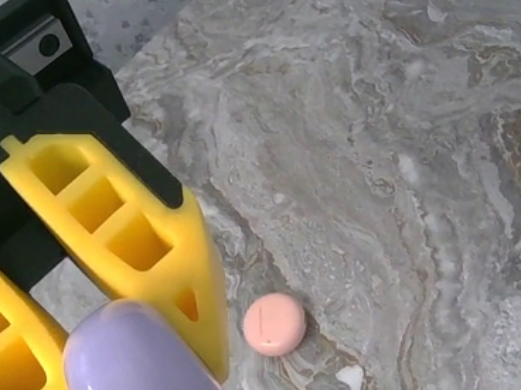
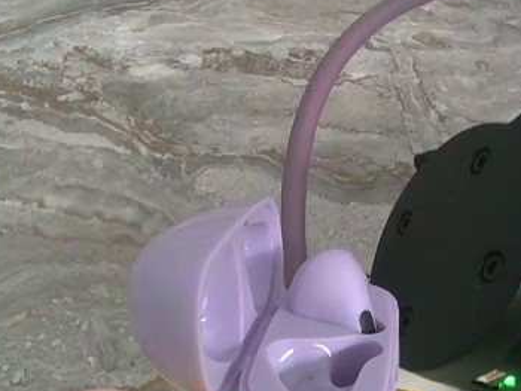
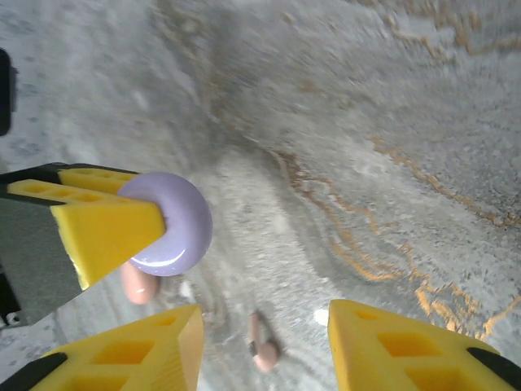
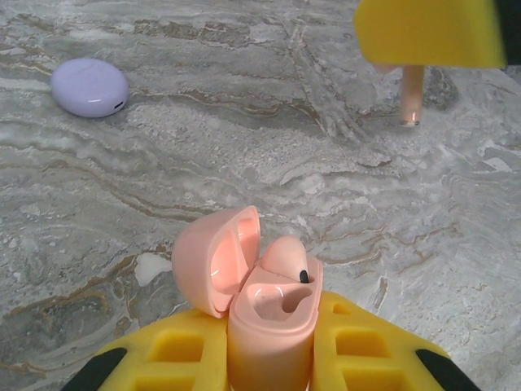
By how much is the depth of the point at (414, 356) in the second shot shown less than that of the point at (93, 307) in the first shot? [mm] 407
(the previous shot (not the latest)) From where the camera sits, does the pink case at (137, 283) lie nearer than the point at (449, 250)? no
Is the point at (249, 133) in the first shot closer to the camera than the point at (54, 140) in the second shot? no
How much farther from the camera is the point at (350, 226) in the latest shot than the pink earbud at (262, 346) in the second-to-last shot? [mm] 50
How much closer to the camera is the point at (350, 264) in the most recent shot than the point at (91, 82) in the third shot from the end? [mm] 183
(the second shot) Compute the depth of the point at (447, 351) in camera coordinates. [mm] 109
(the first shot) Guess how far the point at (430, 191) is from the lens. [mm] 444
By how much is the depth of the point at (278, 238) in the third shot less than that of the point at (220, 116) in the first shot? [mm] 422
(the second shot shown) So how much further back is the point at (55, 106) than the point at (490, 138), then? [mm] 262
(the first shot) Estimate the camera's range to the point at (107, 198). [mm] 115
